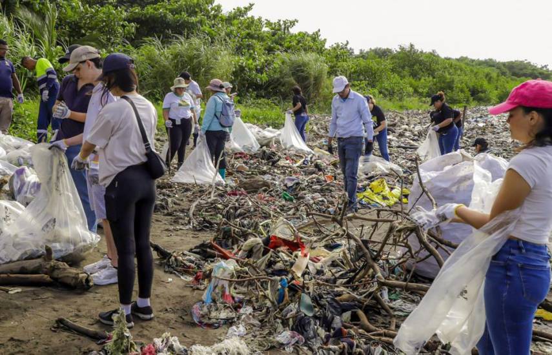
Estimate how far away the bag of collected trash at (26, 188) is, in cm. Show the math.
Edge pixels: (34, 170), (13, 199)
Real size ≈ 32.8 cm
Size in pixels = √((34 − 13)² + (199 − 170)²) = 36 px
Focal length ≈ 520 px
Depth = focal length × real size ÷ size in pixels = 520 × 32.8 ÷ 36 = 473.8 cm
